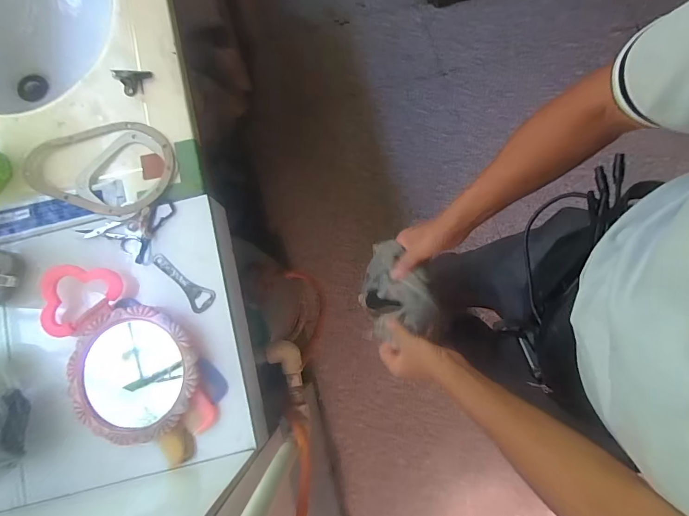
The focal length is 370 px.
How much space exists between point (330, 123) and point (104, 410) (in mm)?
1253

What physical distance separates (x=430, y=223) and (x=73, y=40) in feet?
2.645

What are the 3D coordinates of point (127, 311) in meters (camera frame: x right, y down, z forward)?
(-0.286, 0.071, 0.489)

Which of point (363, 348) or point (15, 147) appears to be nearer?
point (15, 147)

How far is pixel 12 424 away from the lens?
0.441 m

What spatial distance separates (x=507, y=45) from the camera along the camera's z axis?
1.538 meters

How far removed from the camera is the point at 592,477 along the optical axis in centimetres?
33.9

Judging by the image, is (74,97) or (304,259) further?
(304,259)

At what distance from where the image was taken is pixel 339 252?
4.575 feet

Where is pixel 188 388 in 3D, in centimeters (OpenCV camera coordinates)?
(-19.9, 16.6, 47.1)

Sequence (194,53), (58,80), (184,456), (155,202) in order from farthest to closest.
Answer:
1. (194,53)
2. (58,80)
3. (155,202)
4. (184,456)

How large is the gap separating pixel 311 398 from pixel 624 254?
3.347 ft

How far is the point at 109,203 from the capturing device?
1.757ft

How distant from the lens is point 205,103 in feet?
3.738

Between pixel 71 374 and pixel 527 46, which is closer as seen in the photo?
pixel 71 374

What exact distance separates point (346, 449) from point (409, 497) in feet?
0.819

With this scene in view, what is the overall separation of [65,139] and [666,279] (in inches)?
29.20

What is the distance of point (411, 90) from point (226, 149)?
0.763 metres

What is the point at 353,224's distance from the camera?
1.458 metres

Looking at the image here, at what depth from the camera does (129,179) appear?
549mm

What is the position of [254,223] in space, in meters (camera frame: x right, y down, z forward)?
(-0.313, -0.119, 1.294)

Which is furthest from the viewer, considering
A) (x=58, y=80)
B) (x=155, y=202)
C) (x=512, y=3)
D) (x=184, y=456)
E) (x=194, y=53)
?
(x=512, y=3)

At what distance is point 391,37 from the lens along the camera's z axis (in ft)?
5.480
